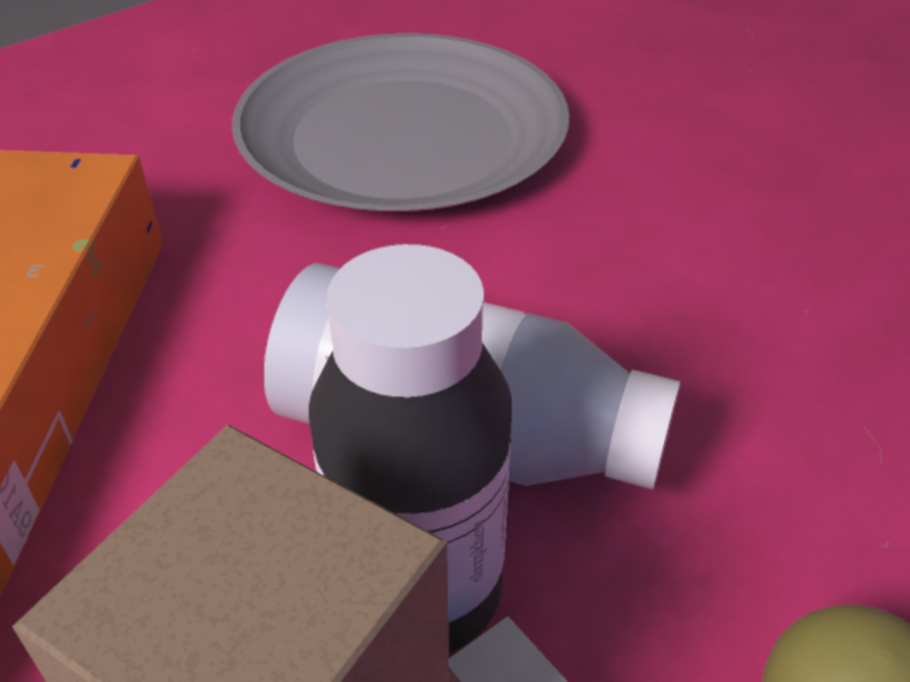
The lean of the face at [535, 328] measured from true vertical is 77 deg.
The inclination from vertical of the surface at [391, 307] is 90 deg.
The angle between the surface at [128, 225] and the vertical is 0 deg.
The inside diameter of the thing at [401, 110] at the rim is 13.1 centimetres.
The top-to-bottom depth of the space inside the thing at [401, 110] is 1.1 centimetres.
